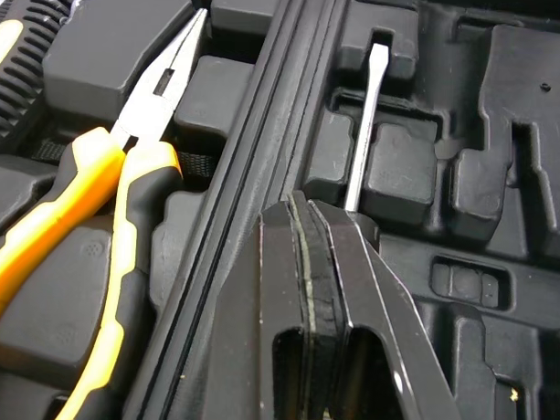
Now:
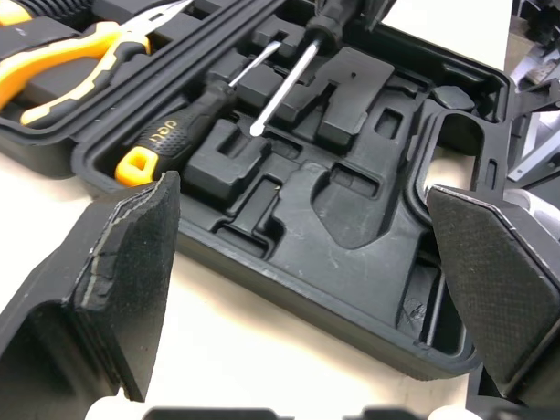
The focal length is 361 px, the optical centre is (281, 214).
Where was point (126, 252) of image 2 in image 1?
on the gripper
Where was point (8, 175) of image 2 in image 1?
out of view
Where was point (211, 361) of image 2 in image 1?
out of view
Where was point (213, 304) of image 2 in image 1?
out of view
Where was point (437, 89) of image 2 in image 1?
out of view
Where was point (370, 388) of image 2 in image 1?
out of view
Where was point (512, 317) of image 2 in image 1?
on the gripper
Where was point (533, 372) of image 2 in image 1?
on the gripper
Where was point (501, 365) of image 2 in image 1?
on the gripper
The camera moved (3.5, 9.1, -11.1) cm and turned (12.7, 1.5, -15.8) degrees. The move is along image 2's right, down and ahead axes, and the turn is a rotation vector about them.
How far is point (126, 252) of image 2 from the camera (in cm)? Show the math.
Match in image 1: it moves with the camera, so can't triangulate
Depth by eye ~ 6.2 cm
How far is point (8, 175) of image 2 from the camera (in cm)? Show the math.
Match in image 1: out of view, so can't triangulate
Depth by eye ~ 18.7 cm
